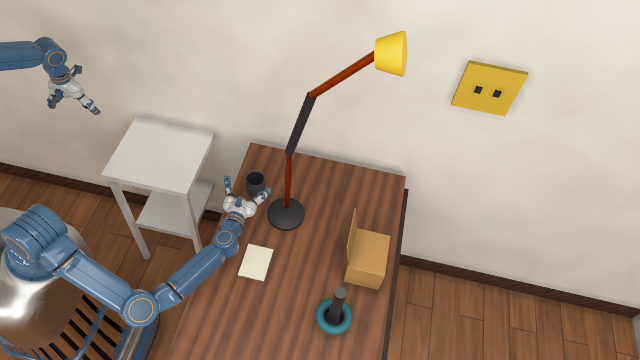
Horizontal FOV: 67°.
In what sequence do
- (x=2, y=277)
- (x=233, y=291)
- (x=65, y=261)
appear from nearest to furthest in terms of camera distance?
1. (x=65, y=261)
2. (x=2, y=277)
3. (x=233, y=291)

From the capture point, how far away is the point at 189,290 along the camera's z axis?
4.660 ft

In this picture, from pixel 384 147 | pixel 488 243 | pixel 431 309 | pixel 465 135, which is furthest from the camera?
pixel 431 309

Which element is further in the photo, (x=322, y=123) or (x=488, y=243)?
(x=488, y=243)

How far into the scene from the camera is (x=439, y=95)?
1607mm

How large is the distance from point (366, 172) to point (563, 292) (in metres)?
1.319

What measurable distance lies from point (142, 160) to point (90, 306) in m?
0.570

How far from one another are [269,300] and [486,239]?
1142 mm

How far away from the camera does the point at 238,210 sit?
5.078 ft

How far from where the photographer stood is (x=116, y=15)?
1.626 m

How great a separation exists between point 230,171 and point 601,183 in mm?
1508

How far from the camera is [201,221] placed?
259.5 centimetres

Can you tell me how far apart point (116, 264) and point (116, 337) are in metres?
0.561

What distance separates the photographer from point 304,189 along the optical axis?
5.989ft

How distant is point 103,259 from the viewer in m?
2.424

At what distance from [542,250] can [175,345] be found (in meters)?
1.630

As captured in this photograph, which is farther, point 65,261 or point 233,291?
point 233,291

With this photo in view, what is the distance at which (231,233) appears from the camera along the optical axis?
1.487 m

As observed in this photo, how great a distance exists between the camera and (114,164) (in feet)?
6.167

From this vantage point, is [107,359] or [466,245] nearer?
[107,359]

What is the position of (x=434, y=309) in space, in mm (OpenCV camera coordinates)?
(570, 645, 2417)

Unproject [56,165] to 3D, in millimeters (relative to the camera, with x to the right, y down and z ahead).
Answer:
(-1366, -75, 2514)

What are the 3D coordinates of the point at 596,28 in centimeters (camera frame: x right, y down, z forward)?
(74.6, -40.9, 130.8)
